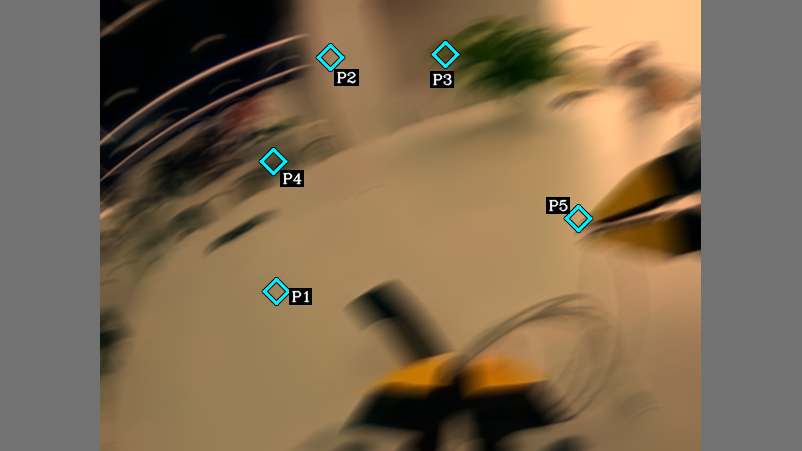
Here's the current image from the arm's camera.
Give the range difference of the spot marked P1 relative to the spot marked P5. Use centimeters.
The gap is 5.9 cm.

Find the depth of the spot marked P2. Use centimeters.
233.0 cm from the camera.

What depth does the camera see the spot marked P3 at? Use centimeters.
About 75.2 cm from the camera.

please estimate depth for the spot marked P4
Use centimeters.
Somewhere near 204.5 cm.

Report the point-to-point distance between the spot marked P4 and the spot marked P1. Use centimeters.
My estimate is 198.9 cm.

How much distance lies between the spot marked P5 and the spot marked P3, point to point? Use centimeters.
My estimate is 70.4 cm.

